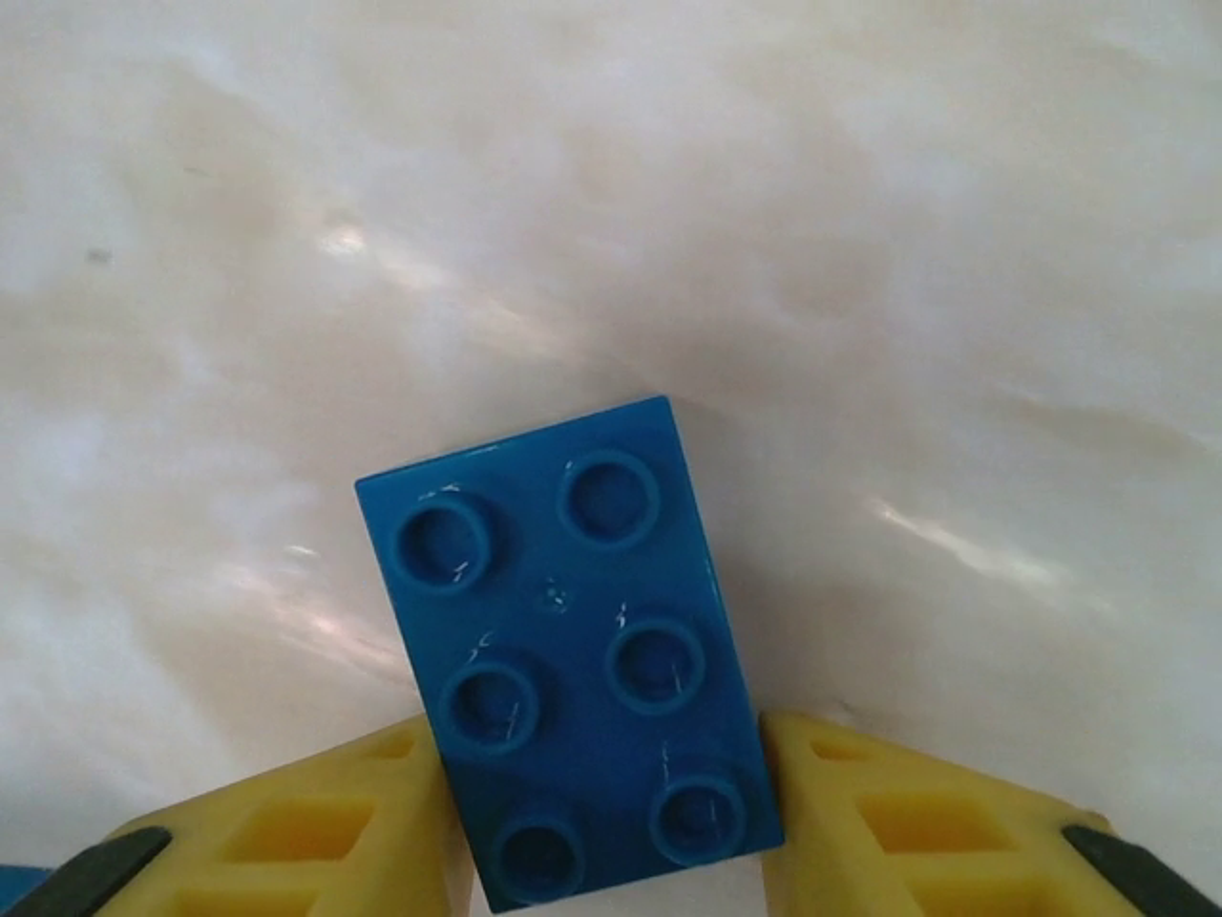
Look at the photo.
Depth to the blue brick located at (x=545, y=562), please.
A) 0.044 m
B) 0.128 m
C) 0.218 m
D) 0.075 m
D) 0.075 m
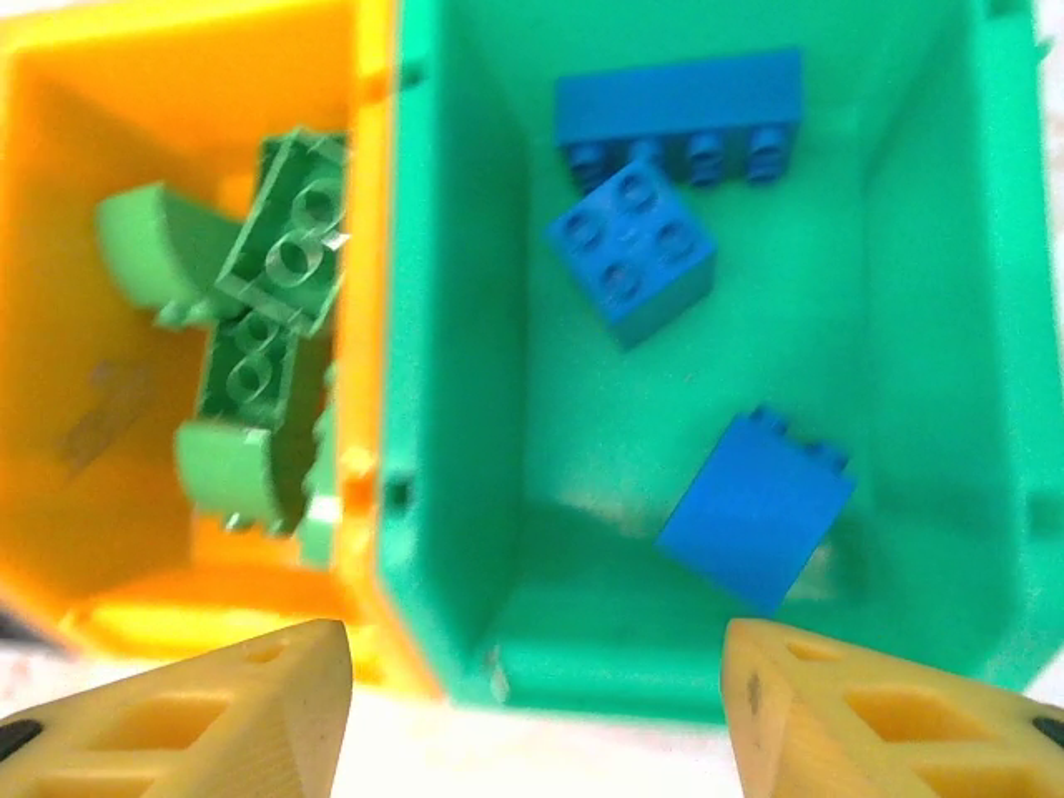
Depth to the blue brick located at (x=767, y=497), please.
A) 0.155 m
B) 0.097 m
A) 0.155 m
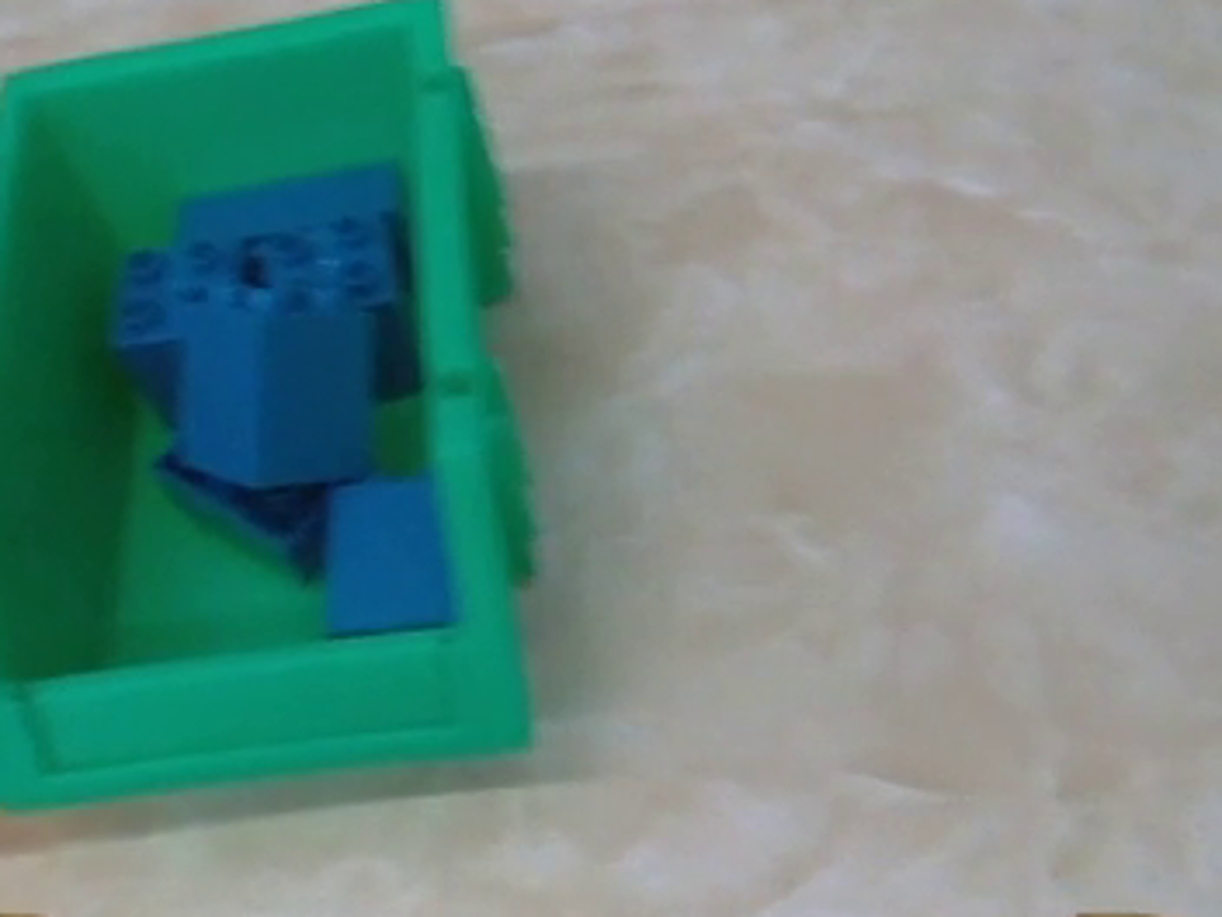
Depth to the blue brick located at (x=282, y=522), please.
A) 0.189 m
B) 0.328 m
B) 0.328 m
